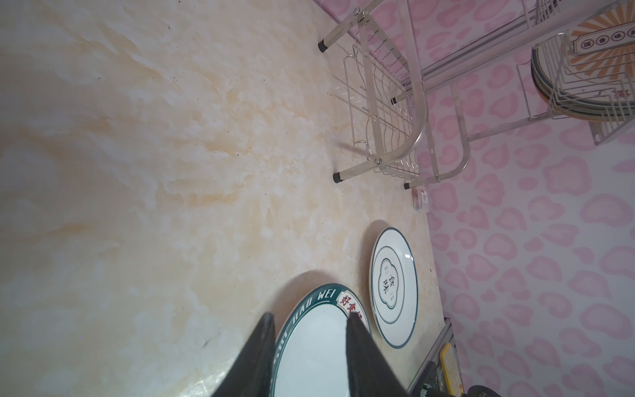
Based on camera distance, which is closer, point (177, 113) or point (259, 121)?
point (177, 113)

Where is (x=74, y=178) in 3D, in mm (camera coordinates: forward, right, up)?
(153, -162, 13)

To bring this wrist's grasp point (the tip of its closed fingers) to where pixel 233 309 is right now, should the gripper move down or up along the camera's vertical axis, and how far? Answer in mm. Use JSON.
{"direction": "down", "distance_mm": 50}

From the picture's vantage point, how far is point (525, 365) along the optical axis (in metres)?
0.588

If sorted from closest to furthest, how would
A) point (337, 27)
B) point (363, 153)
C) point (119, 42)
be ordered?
point (119, 42), point (337, 27), point (363, 153)

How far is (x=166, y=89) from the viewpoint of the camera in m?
0.205

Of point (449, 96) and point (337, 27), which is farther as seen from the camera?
point (449, 96)

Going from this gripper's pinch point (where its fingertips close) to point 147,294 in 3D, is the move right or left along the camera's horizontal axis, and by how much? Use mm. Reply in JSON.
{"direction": "left", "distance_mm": 124}

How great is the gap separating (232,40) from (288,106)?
0.098 metres

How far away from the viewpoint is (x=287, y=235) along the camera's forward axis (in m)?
0.280

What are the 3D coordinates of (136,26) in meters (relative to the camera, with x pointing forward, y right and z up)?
(0.196, -0.152, 0.142)

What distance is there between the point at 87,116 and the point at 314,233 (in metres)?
0.249

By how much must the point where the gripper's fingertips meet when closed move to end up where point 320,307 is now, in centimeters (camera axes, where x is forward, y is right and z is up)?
(19.5, 1.6, -8.2)

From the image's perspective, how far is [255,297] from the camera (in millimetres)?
235

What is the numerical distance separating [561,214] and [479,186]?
0.174 m

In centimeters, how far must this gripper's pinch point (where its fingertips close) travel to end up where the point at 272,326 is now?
1.6

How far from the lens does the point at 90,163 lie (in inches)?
6.30

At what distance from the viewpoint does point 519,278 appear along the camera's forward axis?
595 mm

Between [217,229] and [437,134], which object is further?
[437,134]

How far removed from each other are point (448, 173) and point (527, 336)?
467 mm

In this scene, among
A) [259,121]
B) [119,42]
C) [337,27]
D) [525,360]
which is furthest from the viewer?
[525,360]

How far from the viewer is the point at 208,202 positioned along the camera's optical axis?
0.708ft

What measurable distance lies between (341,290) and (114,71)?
1.049ft

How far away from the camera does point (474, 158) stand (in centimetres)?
66.1

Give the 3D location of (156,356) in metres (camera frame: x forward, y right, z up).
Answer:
(0.169, -0.117, -0.113)

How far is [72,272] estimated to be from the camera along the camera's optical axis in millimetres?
145

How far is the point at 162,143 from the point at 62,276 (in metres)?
0.110
